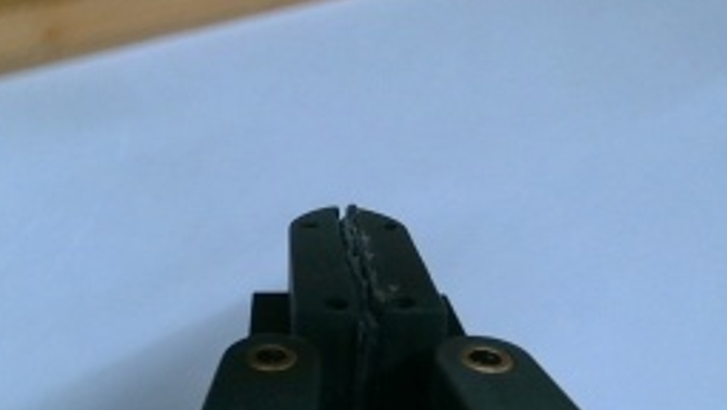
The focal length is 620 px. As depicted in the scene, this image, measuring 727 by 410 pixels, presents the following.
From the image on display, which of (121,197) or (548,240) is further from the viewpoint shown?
(548,240)

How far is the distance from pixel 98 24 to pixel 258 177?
0.080 meters

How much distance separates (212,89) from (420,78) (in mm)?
78

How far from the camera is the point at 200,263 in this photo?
16.8cm

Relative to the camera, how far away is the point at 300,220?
0.107 metres

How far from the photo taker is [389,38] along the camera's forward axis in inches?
9.80

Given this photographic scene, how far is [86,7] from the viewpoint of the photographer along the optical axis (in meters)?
0.207

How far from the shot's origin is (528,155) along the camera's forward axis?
226 mm

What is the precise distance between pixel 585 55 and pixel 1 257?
0.234 meters

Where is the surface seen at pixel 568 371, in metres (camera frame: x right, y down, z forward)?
(0.056, 0.046, 0.176)

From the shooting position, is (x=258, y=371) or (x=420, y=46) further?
(x=420, y=46)

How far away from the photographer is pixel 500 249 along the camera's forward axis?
197 millimetres

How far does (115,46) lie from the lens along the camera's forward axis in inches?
8.23

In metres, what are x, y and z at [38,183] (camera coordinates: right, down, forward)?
(-0.094, -0.006, 0.169)

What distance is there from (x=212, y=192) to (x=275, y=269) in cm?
3.2

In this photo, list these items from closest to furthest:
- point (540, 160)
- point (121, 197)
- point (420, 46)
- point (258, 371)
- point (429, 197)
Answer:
1. point (258, 371)
2. point (121, 197)
3. point (429, 197)
4. point (540, 160)
5. point (420, 46)

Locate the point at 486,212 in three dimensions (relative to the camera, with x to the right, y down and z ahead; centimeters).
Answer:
(3.8, 0.3, 20.5)

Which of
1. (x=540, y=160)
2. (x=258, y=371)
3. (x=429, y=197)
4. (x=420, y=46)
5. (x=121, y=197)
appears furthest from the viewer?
(x=420, y=46)

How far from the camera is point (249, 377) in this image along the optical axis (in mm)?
67

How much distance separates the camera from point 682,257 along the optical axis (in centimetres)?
21.4

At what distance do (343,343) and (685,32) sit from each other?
0.928 ft

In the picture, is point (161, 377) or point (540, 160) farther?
point (540, 160)
